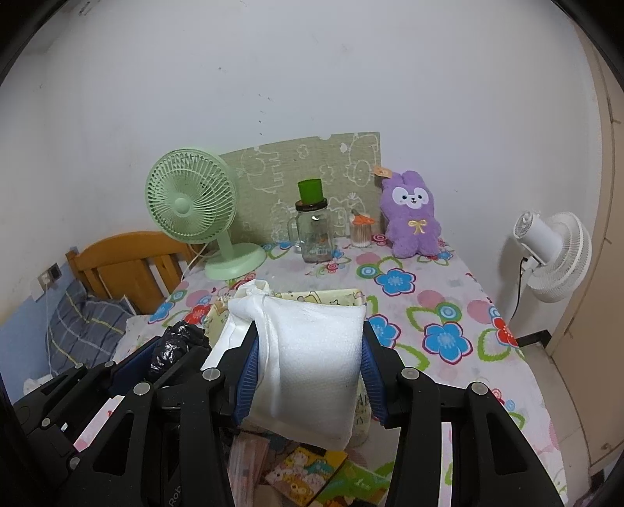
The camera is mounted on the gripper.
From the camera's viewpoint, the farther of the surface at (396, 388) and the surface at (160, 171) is the surface at (160, 171).
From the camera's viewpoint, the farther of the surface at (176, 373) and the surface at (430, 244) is the surface at (430, 244).
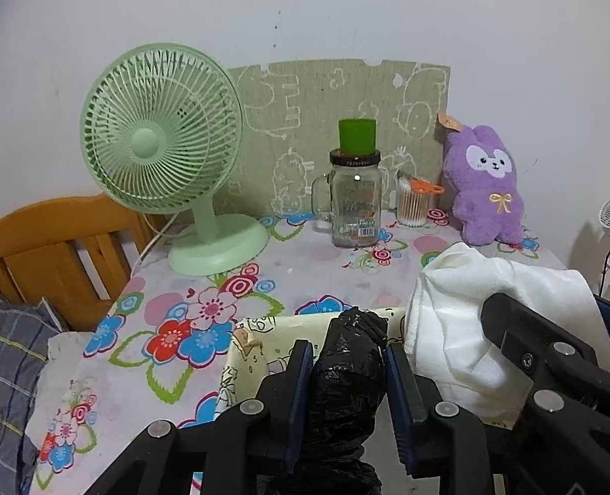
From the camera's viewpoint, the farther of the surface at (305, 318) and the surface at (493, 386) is the surface at (305, 318).
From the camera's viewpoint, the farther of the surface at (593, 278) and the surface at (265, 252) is the surface at (593, 278).
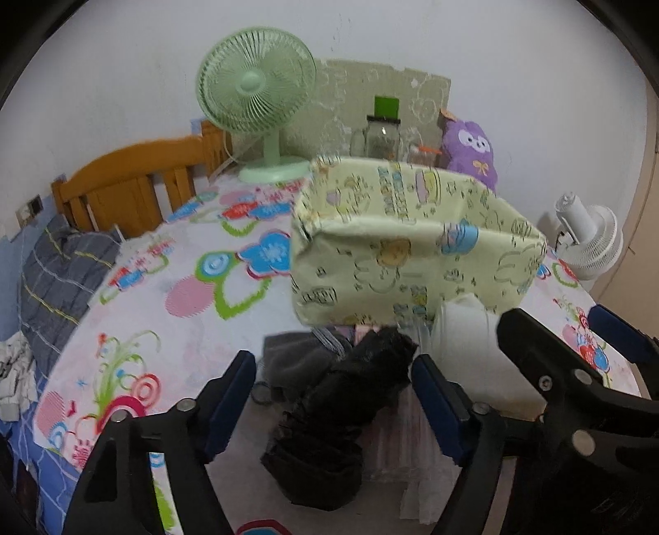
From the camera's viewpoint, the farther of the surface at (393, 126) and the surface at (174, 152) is the surface at (174, 152).
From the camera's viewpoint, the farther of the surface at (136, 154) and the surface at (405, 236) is the surface at (136, 154).
